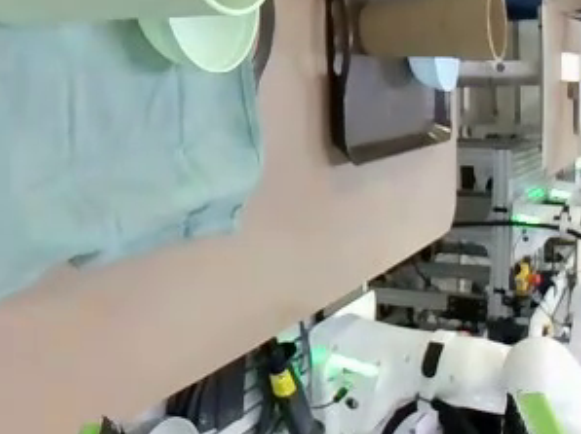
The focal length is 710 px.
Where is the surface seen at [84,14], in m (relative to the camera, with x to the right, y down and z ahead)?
(-0.104, -0.102, 0.338)

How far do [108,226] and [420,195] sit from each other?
2.240 feet

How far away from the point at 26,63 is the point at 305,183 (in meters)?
0.377

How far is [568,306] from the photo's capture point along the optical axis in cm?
260.6

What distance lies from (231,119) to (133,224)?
6.02 inches

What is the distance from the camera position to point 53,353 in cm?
44.5

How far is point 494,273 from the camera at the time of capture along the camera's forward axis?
241.2 cm

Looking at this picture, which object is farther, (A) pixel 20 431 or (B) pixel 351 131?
(B) pixel 351 131

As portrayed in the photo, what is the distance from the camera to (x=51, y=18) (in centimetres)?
35.1

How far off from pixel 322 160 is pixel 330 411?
511mm

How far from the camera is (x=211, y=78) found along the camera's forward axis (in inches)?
22.02

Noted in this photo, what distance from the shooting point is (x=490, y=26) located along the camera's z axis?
0.766 metres

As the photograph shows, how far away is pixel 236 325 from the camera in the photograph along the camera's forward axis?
0.635 m

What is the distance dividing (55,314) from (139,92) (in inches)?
6.50

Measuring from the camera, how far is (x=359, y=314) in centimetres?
118.9

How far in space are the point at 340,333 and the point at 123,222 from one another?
0.724 m

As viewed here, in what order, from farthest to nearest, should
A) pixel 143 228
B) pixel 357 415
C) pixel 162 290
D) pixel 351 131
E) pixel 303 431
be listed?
pixel 357 415 > pixel 303 431 > pixel 351 131 > pixel 162 290 > pixel 143 228

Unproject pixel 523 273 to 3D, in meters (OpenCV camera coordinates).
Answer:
(0.846, 0.211, 2.482)

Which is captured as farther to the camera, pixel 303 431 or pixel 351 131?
pixel 303 431

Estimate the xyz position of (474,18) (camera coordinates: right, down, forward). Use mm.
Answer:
(199, -210, 721)

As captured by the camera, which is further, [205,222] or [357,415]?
[357,415]

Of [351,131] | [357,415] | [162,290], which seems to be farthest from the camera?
[357,415]

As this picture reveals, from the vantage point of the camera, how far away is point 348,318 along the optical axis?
115.8 cm
